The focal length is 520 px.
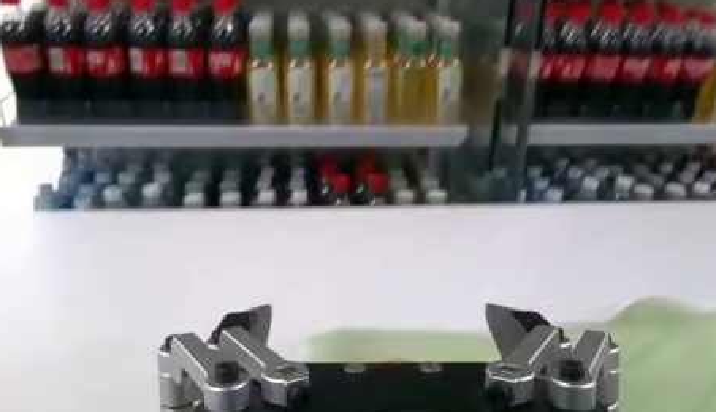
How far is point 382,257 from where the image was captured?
433 mm

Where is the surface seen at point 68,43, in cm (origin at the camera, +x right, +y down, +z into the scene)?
(-51.0, -28.6, 89.9)

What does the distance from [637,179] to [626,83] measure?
29.3cm

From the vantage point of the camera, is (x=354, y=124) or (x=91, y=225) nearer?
(x=91, y=225)

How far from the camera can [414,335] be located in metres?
0.349

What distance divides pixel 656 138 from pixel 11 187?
174.4 centimetres

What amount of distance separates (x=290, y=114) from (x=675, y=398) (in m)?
0.820

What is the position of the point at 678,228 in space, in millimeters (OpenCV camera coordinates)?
(311, 22, 509)

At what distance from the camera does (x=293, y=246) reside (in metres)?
0.442

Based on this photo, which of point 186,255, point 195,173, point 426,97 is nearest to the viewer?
point 186,255

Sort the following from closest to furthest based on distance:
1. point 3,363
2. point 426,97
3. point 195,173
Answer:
point 3,363
point 426,97
point 195,173

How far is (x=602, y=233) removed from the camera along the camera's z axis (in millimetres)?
491

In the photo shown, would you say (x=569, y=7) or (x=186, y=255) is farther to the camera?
(x=569, y=7)

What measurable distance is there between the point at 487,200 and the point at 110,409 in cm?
84.4

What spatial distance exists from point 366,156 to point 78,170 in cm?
64.7

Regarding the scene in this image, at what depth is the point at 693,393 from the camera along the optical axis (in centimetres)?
30.3

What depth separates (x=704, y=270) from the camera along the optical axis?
442 millimetres

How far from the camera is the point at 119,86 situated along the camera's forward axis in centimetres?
94.3

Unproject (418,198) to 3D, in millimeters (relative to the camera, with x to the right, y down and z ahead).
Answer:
(133, -16, 1151)

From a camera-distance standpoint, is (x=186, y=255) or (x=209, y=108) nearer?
(x=186, y=255)

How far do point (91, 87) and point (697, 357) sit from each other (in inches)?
38.71

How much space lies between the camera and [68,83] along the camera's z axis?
3.046 feet

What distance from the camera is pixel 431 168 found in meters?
1.250
